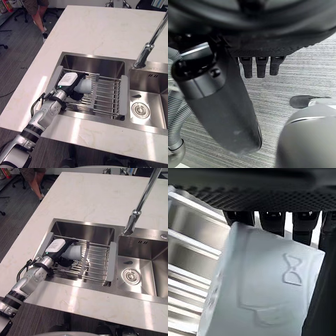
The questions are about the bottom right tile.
the pale grey cup at <259, 298> z-depth = 0.090 m.
range to pixel <196, 193> = 0.077 m.
pixel <266, 291> distance from the pale grey cup at <259, 298> = 0.004 m.
pixel <266, 291> range from camera = 0.091 m.
depth reading for pixel <304, 310> = 0.088 m.
depth at pixel <214, 203> = 0.087 m.
depth at pixel <226, 311> = 0.090 m.
